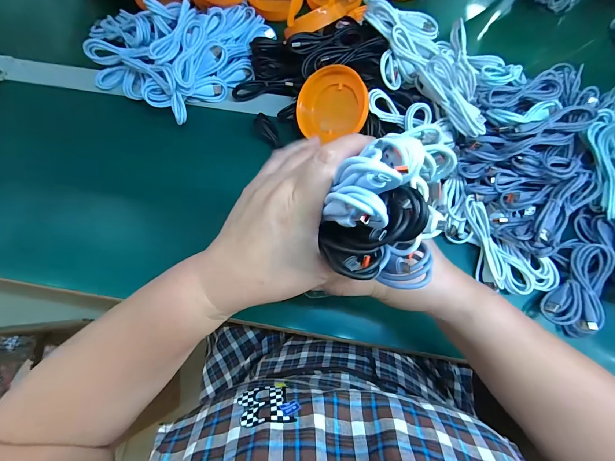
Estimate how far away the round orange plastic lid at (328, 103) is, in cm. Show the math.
Endpoints: (330, 65), (330, 141)
Physical size ≈ 10.0 cm
Size in pixels = 141 - 65 = 76 px
Focal length ≈ 290 px
Depth = focal length · physical size / size in pixels = 290 · 10.0 / 76 = 38.2 cm
